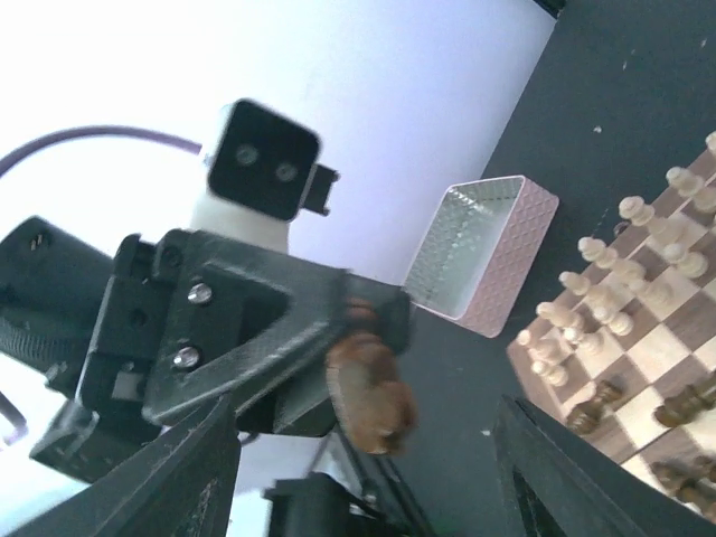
lens-to-pixel column 595, row 341 distance - 32 cm
pixel column 667, row 57 range from camera - 42 cm
sensor-to-pixel column 694, row 107 distance - 37 cm
pixel column 572, row 20/pixel column 663, row 294 closer to camera - Pixel column 663, row 294
sensor-to-pixel column 649, row 60 distance - 44 cm
